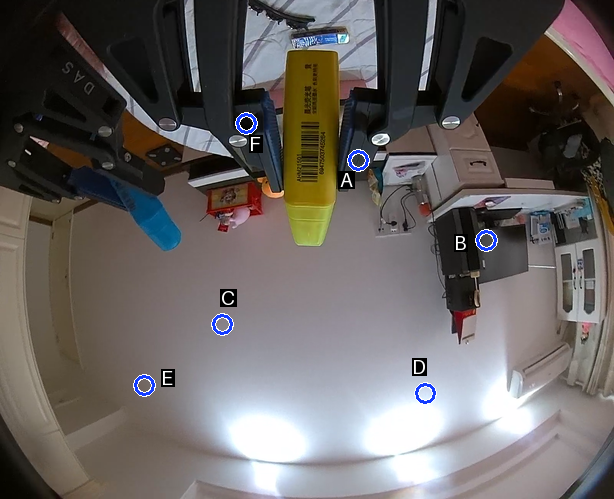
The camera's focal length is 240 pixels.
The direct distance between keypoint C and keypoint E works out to 1.20 m.
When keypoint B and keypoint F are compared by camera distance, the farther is keypoint B.
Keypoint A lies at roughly 0.09 m from the camera.
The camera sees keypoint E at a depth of 1.50 m.
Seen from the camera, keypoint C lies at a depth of 1.51 m.
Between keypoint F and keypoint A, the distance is 0.05 m.
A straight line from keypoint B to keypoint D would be 1.14 m long.
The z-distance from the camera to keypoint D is 1.32 m.
